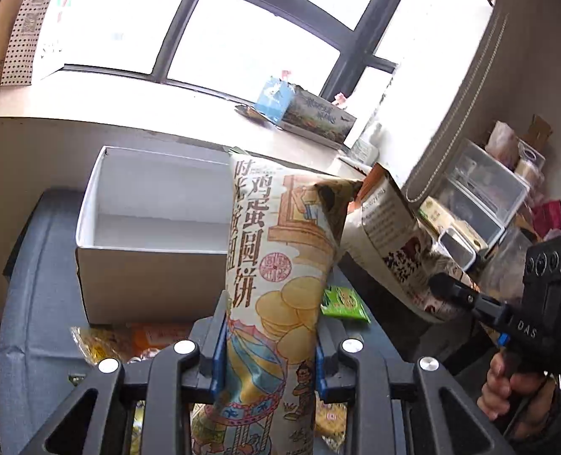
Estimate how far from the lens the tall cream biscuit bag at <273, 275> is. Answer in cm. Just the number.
9.0
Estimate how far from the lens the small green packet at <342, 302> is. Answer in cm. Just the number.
42.3
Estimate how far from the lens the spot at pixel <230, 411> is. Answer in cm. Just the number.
7.0
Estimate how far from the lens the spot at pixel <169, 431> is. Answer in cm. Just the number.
4.2
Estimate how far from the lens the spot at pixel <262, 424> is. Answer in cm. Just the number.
6.9
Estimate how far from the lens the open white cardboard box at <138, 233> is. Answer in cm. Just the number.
35.4
